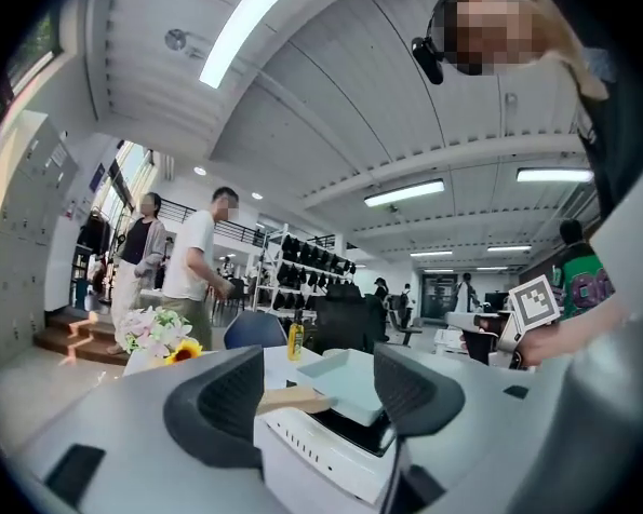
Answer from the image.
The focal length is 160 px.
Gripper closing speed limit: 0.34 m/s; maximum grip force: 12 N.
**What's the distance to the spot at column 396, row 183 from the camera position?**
2.45 metres

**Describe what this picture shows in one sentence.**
A wide-angle gripper view of a white table with a pale tray, a yellow bottle and flowers on it, in a bright, open room with lockers, a rack of dark items and several people.

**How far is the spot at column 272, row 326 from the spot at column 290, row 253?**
1.48 metres

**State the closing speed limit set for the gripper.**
0.34 m/s

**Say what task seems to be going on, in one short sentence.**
A gripper seems to be handling a light wooden-looking item next to a pale tray on the table.

